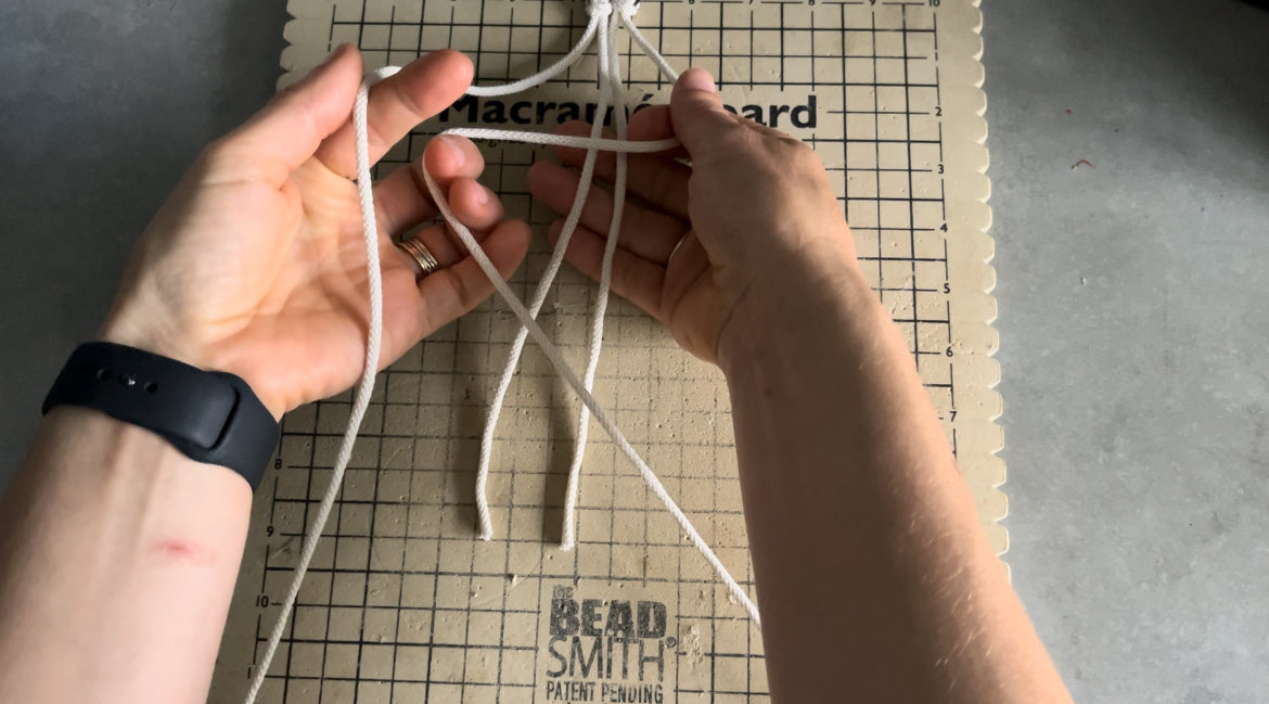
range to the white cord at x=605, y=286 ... 36 cm
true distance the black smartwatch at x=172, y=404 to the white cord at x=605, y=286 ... 15 cm
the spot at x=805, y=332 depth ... 30 cm
